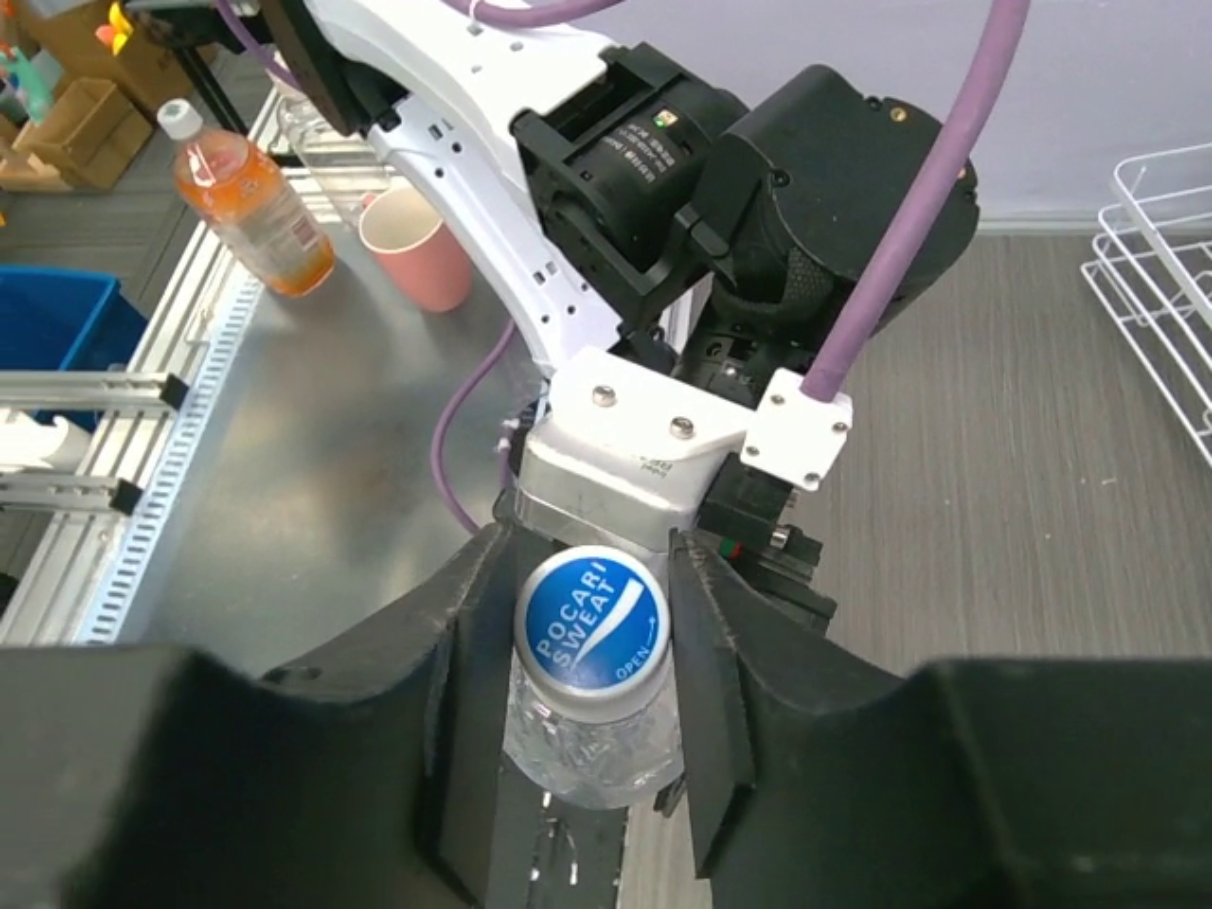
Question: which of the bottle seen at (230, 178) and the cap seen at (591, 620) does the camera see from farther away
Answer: The bottle lies farther out.

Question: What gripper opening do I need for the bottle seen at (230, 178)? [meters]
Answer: 0.081 m wide.

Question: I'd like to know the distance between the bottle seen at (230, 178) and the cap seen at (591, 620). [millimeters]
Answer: Just about 683 mm.

